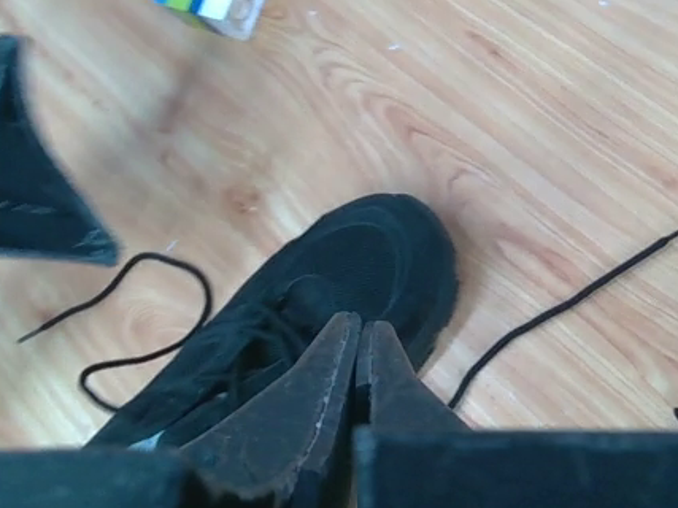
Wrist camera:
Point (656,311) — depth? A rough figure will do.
34 cm
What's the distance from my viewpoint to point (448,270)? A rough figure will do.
35 cm
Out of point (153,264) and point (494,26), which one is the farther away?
point (153,264)
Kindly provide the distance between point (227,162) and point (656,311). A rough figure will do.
28 cm
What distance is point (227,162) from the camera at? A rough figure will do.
46 cm
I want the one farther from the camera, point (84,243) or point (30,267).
point (30,267)
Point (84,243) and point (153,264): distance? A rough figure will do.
11 cm
